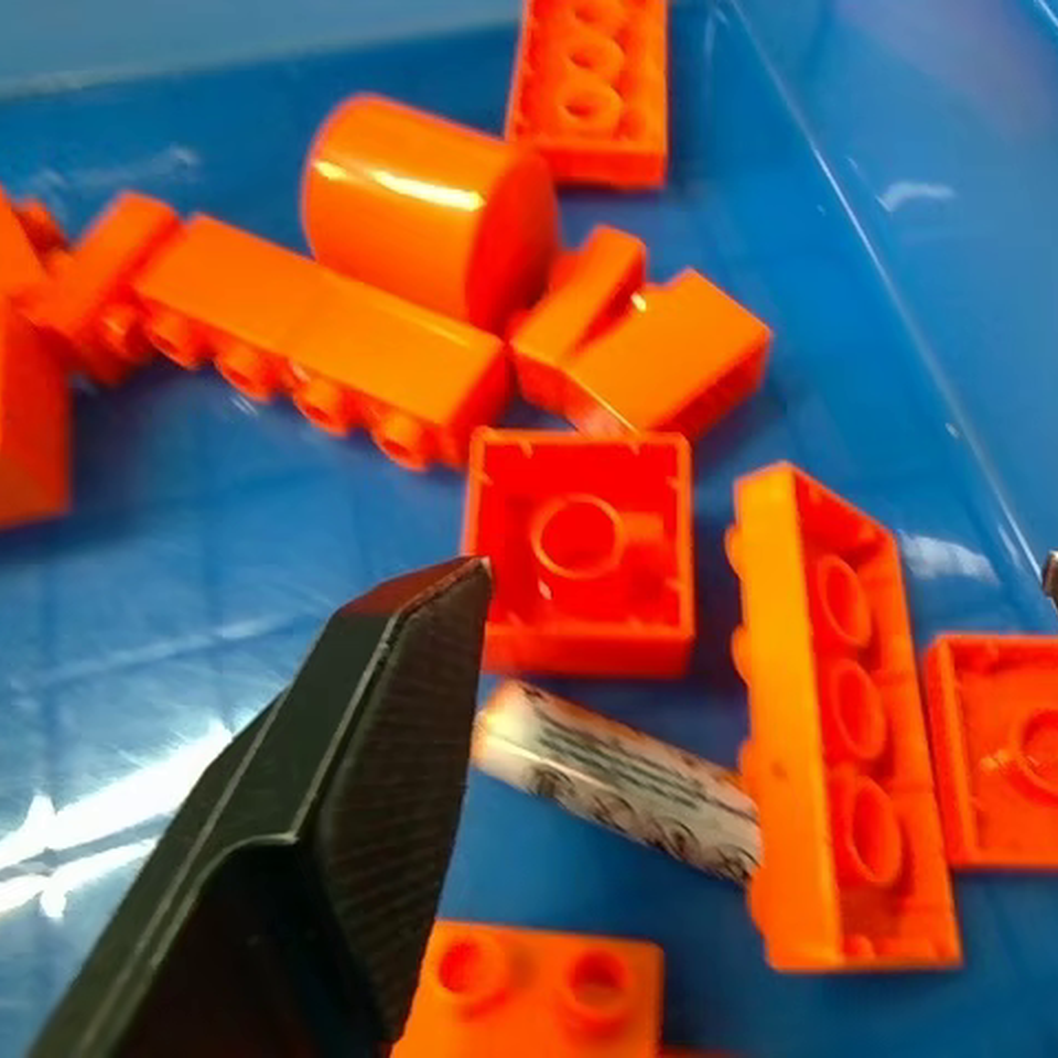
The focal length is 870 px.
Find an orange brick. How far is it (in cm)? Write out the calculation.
Pixel: (849, 891)
Edge pixels: (794, 468), (860, 968)
Size in pixels = sqrt((860 - 794)**2 + (968 - 468)**2) = 504 px
Actual size ~ 6.4 cm
Distance = focal length * actual size / size in pixels = 870 * 6.4 / 504 = 11.0 cm
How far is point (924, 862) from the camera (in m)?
0.11
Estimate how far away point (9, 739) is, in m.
0.12
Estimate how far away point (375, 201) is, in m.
0.13
